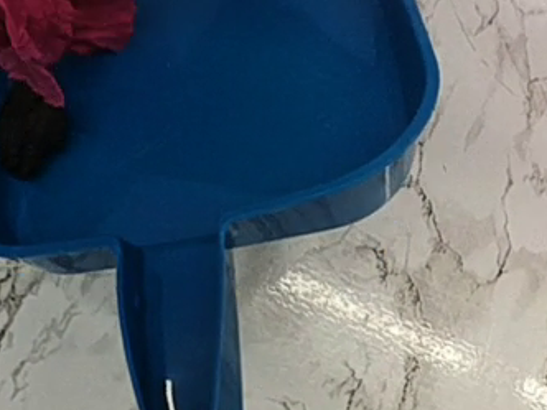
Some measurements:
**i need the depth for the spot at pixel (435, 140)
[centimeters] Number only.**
25.9

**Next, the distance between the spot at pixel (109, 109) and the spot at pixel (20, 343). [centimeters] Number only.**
14.7

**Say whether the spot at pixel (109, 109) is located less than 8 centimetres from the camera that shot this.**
no

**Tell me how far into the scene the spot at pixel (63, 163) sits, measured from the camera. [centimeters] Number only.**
13.2

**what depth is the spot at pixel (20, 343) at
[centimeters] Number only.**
22.9

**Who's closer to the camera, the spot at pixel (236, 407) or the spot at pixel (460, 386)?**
spot at pixel (236, 407)

